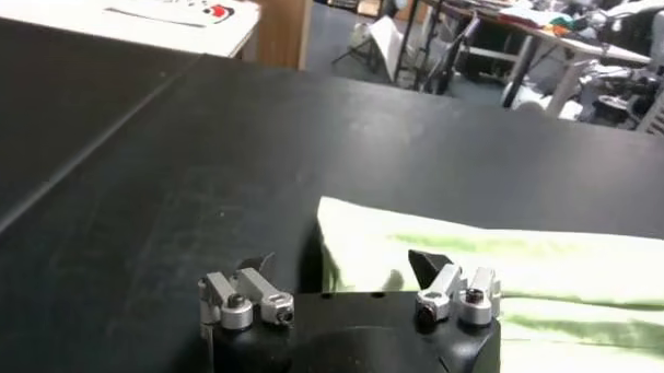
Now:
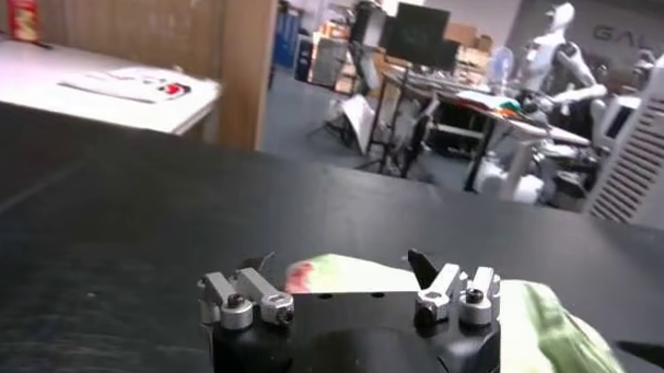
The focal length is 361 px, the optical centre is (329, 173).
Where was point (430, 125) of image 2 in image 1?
[461, 48]
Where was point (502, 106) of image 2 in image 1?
[553, 23]
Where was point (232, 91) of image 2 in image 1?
[270, 12]
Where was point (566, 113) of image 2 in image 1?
[617, 29]
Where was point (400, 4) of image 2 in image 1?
out of view
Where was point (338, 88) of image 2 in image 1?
[360, 10]
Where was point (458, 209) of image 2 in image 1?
[534, 131]
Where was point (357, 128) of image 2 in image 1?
[385, 53]
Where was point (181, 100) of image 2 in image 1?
[227, 22]
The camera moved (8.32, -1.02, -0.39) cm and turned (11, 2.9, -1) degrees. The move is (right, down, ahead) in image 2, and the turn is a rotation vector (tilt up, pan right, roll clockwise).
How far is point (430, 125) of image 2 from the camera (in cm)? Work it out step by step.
In image 1: (461, 48)
Lens distortion: small
Without the rotation = (461, 48) rotated by (-11, -2.9, 1) degrees = (437, 125)
Disparity in x = 437 - 430 = 7 px, too small to triangulate
Estimated depth ≈ 401.3 cm
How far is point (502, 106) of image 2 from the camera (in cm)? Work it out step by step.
In image 1: (553, 23)
Lens distortion: small
Without the rotation = (553, 23) rotated by (-11, -2.9, 1) degrees = (519, 106)
Disparity in x = 519 - 502 = 17 px
Pixels from centre = 519 - 329 = 190 px
Depth = (focal length × move right - pixels from centre × move ahead) / disparity = (361 × 8.32 - 190 × (-0.39)) / 17 = (3003.52 - (-74.1)) / 17 = 3077.62 / 17 = 181.0 cm
